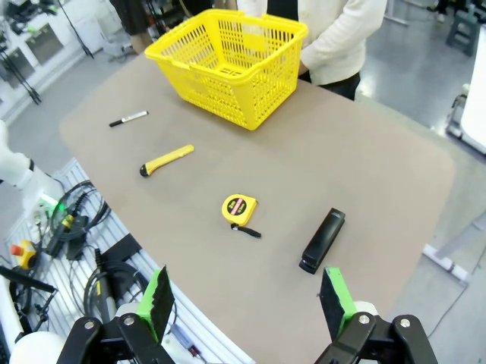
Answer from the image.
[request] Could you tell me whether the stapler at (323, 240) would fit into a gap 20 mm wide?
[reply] No
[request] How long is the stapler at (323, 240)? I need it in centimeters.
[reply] About 11.9 cm
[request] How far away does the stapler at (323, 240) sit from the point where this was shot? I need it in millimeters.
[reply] About 443 mm
